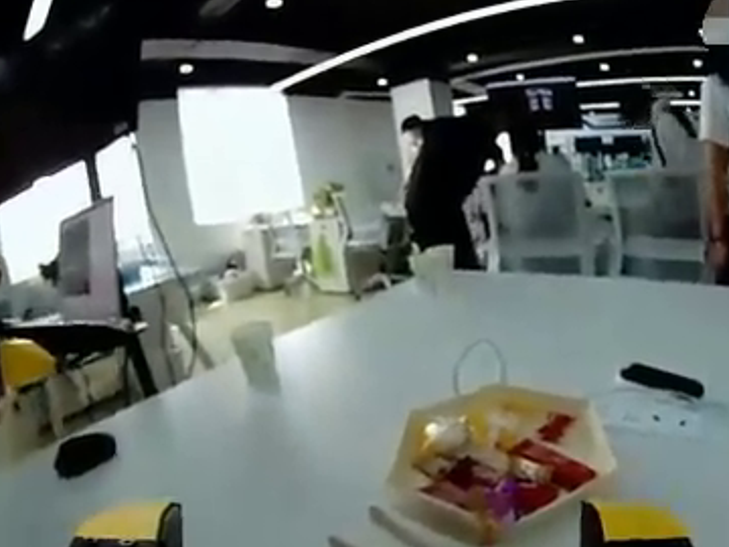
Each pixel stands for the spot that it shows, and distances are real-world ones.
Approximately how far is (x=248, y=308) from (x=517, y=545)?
13.370 ft

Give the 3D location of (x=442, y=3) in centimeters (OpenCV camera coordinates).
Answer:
(77.0, -283.7, 378.3)

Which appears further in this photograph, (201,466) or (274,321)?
(274,321)

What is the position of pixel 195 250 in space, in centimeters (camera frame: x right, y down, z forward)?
(-194.6, -29.0, 468.4)

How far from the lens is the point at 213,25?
11.596 feet

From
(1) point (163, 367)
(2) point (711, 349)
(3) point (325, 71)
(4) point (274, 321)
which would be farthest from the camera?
(3) point (325, 71)

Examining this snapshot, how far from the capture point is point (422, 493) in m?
0.311

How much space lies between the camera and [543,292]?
0.874 meters

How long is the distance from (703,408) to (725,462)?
103 millimetres

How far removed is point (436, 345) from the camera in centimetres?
69.4

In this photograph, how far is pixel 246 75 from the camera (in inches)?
196.55

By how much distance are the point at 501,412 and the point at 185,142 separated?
5.036 meters

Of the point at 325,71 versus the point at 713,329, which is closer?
the point at 713,329

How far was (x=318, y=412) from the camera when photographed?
534 millimetres

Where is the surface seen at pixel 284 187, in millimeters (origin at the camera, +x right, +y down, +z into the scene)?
(-1033, -1120, 5422)

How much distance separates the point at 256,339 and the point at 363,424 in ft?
0.786

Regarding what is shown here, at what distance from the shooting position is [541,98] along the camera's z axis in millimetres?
2466

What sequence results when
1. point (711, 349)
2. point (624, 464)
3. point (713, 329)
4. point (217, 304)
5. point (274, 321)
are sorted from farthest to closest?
point (217, 304), point (274, 321), point (713, 329), point (711, 349), point (624, 464)

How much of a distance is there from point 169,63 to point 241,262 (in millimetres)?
2576

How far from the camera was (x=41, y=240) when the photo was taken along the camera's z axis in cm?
325.2

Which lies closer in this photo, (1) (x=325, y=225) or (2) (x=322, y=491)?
(2) (x=322, y=491)

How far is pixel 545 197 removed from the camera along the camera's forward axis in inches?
67.87

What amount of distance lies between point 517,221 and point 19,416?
3223mm
